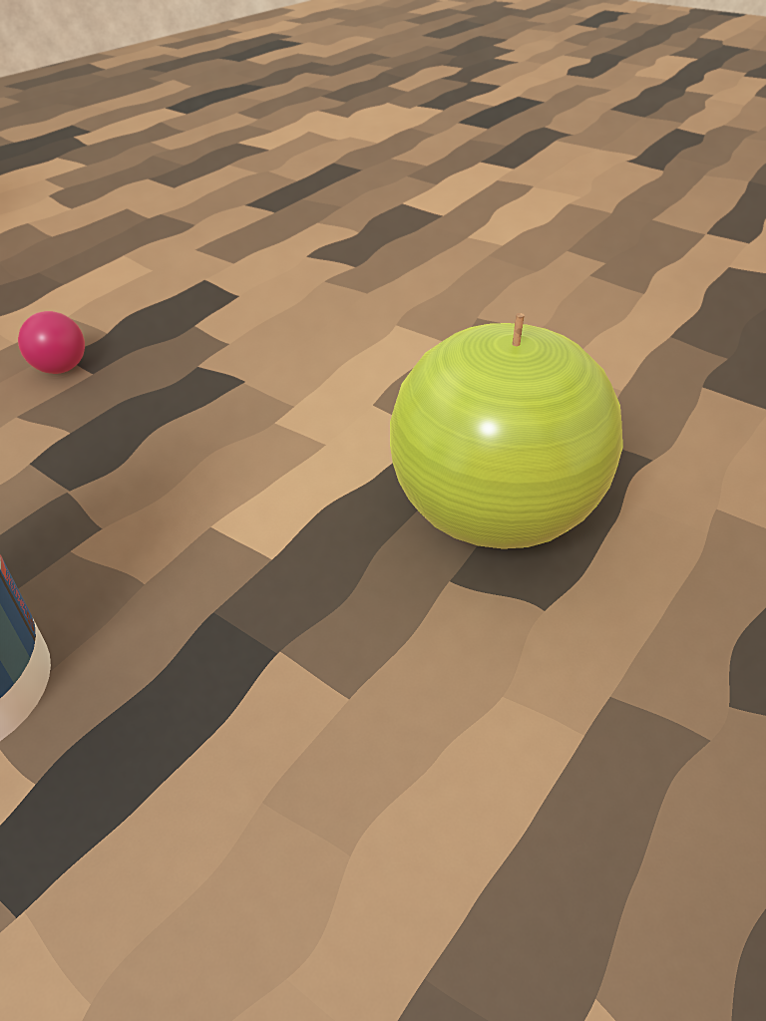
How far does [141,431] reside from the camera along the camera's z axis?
1.067ft

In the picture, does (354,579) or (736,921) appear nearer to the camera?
(736,921)

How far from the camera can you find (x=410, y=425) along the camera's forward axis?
24.1cm

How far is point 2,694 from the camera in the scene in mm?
211

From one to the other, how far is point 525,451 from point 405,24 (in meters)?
0.89

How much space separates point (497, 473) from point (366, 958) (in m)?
0.13

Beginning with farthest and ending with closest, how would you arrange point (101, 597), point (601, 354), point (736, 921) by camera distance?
1. point (601, 354)
2. point (101, 597)
3. point (736, 921)

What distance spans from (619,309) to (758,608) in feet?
0.67

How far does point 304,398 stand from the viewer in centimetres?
34.3

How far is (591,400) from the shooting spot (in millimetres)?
231

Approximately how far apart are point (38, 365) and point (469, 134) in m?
0.43

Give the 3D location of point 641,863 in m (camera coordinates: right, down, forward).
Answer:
(0.066, 0.091, 0.193)

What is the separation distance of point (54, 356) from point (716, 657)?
299 millimetres

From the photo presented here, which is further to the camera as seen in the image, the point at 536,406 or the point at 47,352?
the point at 47,352

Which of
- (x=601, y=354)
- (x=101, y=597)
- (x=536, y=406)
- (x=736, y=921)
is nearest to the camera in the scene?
(x=736, y=921)

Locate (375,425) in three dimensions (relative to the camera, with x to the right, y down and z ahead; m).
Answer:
(-0.003, -0.037, 0.328)

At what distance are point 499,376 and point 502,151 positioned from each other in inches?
16.96

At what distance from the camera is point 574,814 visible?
0.663 feet

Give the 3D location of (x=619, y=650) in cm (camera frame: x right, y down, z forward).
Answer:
(7.6, 4.5, 24.1)

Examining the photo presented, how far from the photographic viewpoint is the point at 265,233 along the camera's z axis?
472mm

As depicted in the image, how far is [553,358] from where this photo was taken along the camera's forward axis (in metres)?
0.23

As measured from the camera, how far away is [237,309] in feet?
1.32

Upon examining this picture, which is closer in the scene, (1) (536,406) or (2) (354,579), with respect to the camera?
(1) (536,406)
